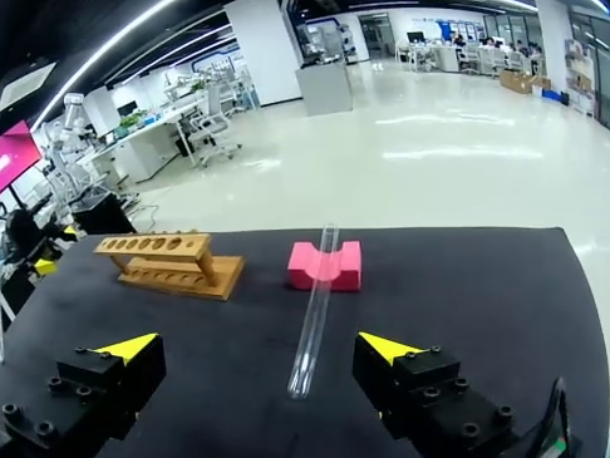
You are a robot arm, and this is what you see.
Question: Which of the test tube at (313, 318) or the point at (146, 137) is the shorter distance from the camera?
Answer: The test tube at (313, 318)

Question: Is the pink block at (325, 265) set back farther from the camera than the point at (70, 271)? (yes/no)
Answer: No

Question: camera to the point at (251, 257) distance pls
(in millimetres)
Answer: 373 mm

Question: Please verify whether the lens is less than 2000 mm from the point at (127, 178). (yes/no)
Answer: No

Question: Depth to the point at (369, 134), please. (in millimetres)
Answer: 2729 mm

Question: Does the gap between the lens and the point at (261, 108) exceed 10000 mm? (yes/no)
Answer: No

